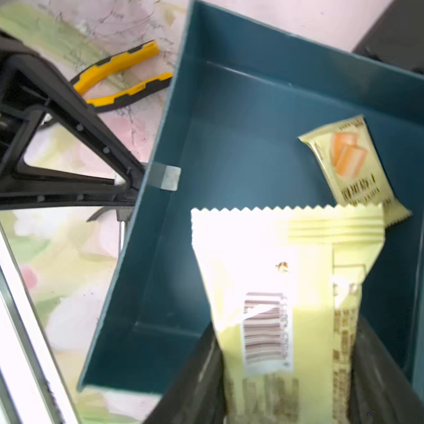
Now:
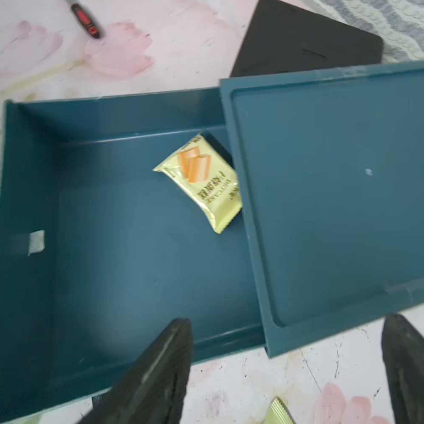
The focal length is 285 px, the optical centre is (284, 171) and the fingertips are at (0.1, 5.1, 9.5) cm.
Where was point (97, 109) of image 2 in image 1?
[263, 39]
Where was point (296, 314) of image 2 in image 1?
out of view
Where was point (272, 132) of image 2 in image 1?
out of view
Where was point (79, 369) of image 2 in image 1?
[165, 322]
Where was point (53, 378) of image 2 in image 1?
[139, 321]
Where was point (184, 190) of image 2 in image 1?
[328, 180]
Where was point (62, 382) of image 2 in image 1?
[146, 329]
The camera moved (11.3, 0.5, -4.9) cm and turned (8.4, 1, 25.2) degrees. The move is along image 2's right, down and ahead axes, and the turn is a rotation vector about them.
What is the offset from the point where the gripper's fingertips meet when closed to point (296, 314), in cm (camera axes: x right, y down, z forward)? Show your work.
Same point in image 1: out of view, so can't triangulate
Depth ≈ 18.0 cm
Right of the camera ≈ 0.8 cm
Down from the camera ≈ 8.4 cm
From the fingertips = (right, down, depth) - fingertips = (0.8, 8.4, 18.0) - (0.1, 5.1, 9.5) = (0.7, 3.3, 8.5) cm
Between the fingers? no
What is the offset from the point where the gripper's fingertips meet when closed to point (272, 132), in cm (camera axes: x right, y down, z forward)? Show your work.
Same point in image 1: out of view, so can't triangulate
Depth ≈ 21.8 cm
Right of the camera ≈ -0.9 cm
Down from the camera ≈ -2.8 cm
From the fingertips = (right, down, depth) - fingertips = (-0.9, -2.8, 21.8) - (0.1, 5.1, 9.5) = (-1.0, -7.9, 12.3) cm
Between the fingers? no
